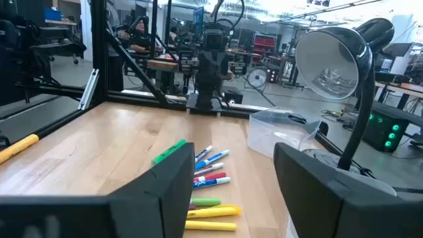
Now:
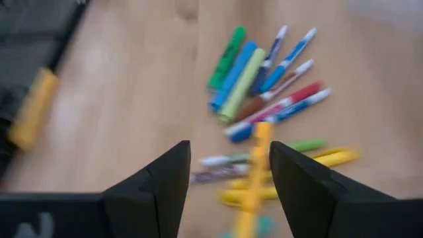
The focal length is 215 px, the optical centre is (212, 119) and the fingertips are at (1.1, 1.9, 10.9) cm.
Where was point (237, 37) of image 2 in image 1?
[180, 142]
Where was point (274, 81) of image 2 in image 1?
[199, 167]
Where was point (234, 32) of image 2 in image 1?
[179, 141]
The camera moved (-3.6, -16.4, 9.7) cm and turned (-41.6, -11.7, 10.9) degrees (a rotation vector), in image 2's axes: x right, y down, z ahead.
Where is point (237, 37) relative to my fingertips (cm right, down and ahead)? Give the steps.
Match in image 1: (180, 142)
Lens distortion: small
With the camera's turn undone = (180, 142) rotated by (41.6, 11.7, -10.9) degrees = (212, -30)
Shift in y = -30 - 37 = -67 px
Pixels from centre = -30 - 119 = -149 px
Depth = (focal length * move down - pixels from centre * move ahead) / shift = (215 * (-16.4) - (-149) * 9.7) / (-67) = (-3526 - (-1445.3)) / (-67) = -2080.7 / (-67) = 31.1 cm
Right of the camera = (x - centre x) * depth / focal length = (237 - 212) * 31.1 / 215 = 3.6 cm
Down from the camera = (y - centre y) * depth / focal length = (37 - 119) * 31.1 / 215 = -11.9 cm
Offset = (right, down, depth) - fingertips = (3.6, -11.9, 31.1) - (1.1, 1.9, 10.9) = (2.5, -13.8, 20.2) cm
Between the fingers? no
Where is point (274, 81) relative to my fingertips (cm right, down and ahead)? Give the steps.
Match in image 1: (199, 167)
Lens distortion: small
With the camera's turn undone = (199, 167) rotated by (41.6, 11.7, -10.9) degrees = (240, -3)
Shift in y = -3 - 81 = -84 px
Pixels from centre = -3 - 119 = -122 px
Depth = (focal length * move down - pixels from centre * move ahead) / shift = (215 * (-16.4) - (-122) * 9.7) / (-84) = (-3526 - (-1183.4)) / (-84) = -2342.6 / (-84) = 27.9 cm
Right of the camera = (x - centre x) * depth / focal length = (274 - 212) * 27.9 / 215 = 8.0 cm
Down from the camera = (y - centre y) * depth / focal length = (81 - 119) * 27.9 / 215 = -4.9 cm
Offset = (right, down, depth) - fingertips = (8.0, -4.9, 27.9) - (1.1, 1.9, 10.9) = (6.9, -6.8, 17.0) cm
Between the fingers? no
